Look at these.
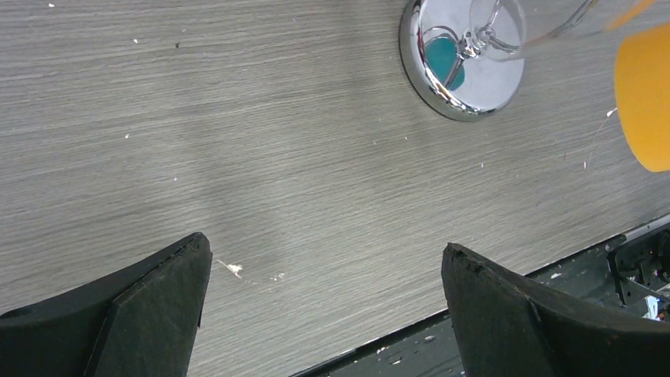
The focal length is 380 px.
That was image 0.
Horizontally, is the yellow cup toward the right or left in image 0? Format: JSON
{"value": "right"}
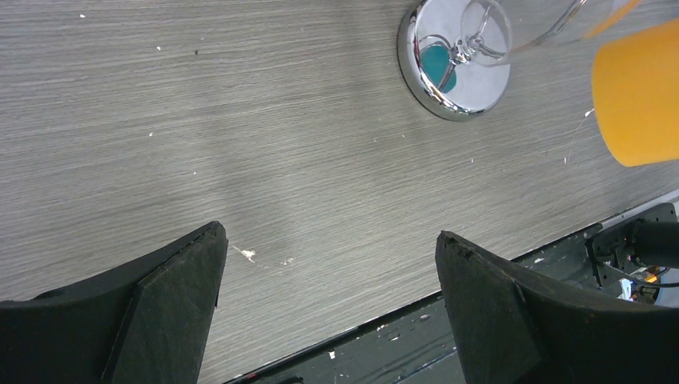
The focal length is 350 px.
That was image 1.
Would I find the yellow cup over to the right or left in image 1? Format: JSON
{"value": "right"}
